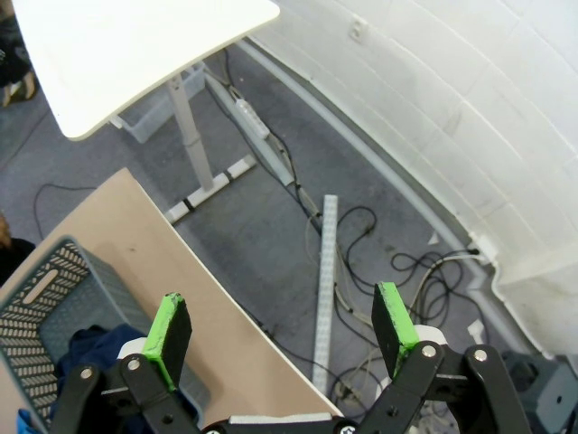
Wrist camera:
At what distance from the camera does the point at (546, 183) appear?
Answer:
That's 0.89 m.
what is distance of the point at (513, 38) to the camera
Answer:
0.67 m from the camera.
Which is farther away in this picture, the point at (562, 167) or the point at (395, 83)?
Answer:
the point at (395, 83)
